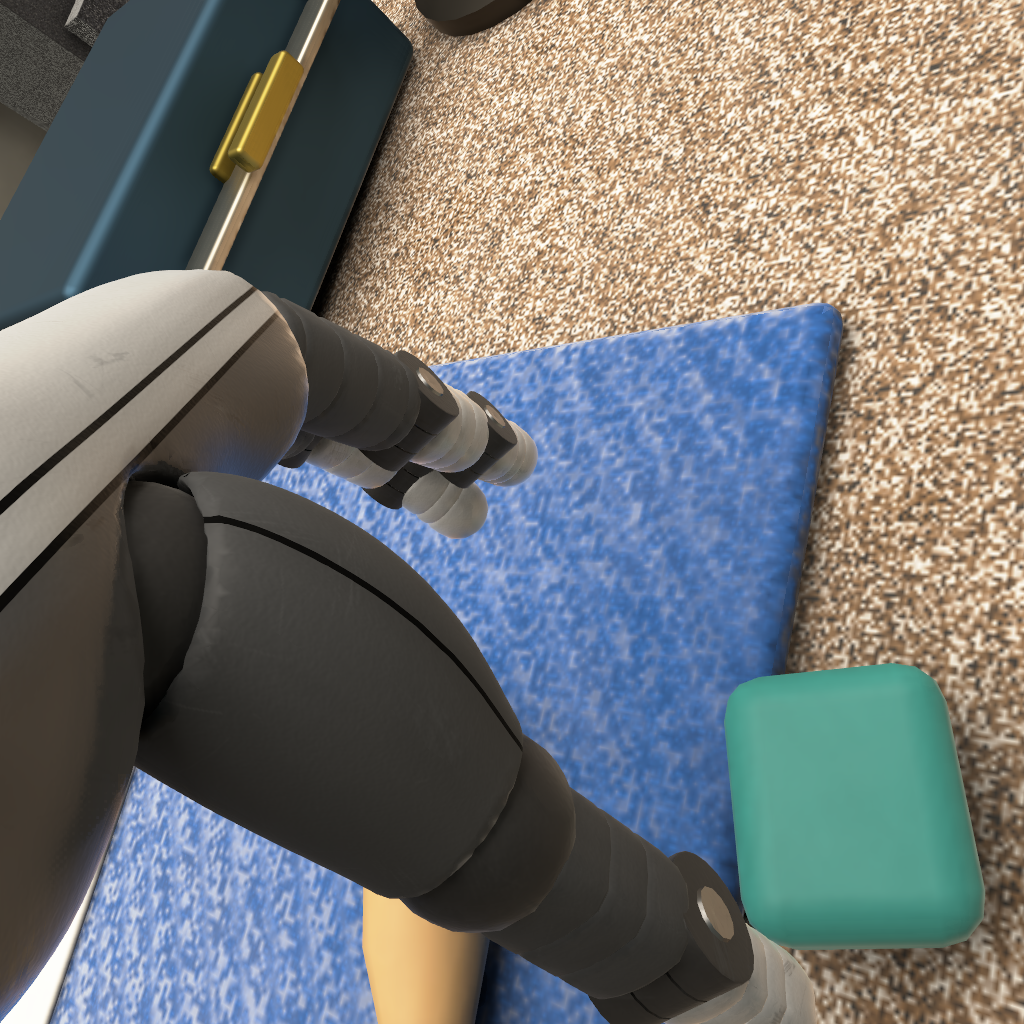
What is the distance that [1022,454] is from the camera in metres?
0.247

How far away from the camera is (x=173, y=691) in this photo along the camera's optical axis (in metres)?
0.081

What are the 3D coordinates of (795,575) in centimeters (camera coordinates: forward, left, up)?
(26.8, -7.8, -1.7)

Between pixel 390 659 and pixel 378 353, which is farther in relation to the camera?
pixel 378 353

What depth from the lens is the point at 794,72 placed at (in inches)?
13.70

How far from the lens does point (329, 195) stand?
0.501 meters

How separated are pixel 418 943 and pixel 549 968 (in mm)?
163

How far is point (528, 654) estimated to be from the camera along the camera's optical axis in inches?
12.35

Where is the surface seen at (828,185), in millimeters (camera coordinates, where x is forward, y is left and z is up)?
(319, -104, 107)

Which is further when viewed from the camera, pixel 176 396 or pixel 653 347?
pixel 653 347

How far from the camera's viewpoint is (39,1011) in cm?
42.1

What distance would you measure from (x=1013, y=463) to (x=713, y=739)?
105mm

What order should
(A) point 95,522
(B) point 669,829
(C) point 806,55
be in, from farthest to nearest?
(C) point 806,55
(B) point 669,829
(A) point 95,522

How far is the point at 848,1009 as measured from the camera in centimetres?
22.8

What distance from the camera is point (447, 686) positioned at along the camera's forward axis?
0.094 m

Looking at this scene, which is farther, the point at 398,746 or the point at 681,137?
the point at 681,137

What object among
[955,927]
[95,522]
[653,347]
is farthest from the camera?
[653,347]

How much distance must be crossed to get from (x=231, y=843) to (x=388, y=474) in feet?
0.786

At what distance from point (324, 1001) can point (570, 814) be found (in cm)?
25.6

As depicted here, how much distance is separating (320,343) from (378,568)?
0.062 metres

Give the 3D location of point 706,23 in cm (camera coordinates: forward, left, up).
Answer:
(39.0, -7.8, 19.6)

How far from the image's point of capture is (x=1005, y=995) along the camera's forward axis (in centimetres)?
20.8

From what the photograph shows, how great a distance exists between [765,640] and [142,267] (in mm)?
319
